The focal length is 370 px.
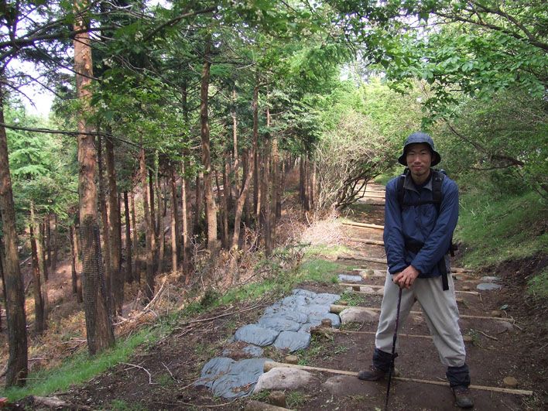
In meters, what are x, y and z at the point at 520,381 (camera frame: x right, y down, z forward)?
(2.34, 1.67, 3.54)

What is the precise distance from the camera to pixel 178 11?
299 cm

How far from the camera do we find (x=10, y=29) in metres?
3.35

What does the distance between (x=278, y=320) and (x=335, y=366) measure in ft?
4.54

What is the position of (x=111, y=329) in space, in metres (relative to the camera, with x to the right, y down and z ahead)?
(-3.25, 2.48, 7.51)

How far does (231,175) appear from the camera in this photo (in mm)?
30519

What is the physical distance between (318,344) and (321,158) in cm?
1484

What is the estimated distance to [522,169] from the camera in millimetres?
8134

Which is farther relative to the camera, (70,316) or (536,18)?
(70,316)

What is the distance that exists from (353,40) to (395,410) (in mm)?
3282

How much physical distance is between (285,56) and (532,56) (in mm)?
7823

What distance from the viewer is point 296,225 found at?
53.1 ft

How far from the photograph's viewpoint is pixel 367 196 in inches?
1103

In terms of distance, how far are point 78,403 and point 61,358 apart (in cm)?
795

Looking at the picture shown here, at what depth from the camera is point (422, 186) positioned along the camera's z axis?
3.22 metres

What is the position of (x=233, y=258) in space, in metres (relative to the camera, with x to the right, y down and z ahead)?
(-0.95, 1.24, 8.79)

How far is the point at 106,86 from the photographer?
3.08 m

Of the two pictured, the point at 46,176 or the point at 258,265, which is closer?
the point at 258,265

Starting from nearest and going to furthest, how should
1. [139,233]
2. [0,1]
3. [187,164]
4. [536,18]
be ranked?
[0,1], [536,18], [187,164], [139,233]

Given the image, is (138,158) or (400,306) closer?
(400,306)

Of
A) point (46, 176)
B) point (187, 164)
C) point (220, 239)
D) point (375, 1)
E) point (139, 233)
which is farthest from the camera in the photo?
point (139, 233)

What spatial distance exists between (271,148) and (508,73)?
1482 centimetres

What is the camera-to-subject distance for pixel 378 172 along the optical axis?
20806 millimetres
